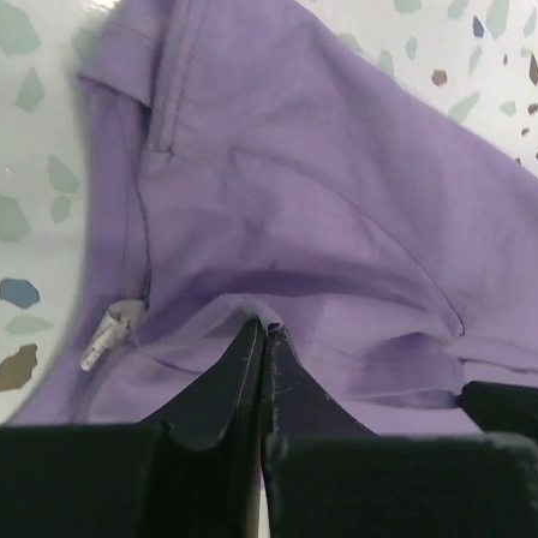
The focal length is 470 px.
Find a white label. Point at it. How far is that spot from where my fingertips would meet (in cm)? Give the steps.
Where the fingertips would meet: at (266, 331), depth ~ 14.8 cm
White label: at (123, 315), depth ~ 19.7 cm
Forward = object depth - fingertip depth = 19.7 - 14.8 = 4.9 cm
Right of the fingertips ~ -6.3 cm
Down from the fingertips ~ 0.2 cm
Total distance = sqrt(forward**2 + right**2 + down**2) = sqrt(4.9**2 + (-6.3)**2 + 0.2**2) = 8.0 cm
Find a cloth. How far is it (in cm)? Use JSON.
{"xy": [275, 184], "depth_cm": 20.5}
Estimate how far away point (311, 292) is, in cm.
24.2
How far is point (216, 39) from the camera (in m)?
0.159
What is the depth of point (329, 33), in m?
0.180
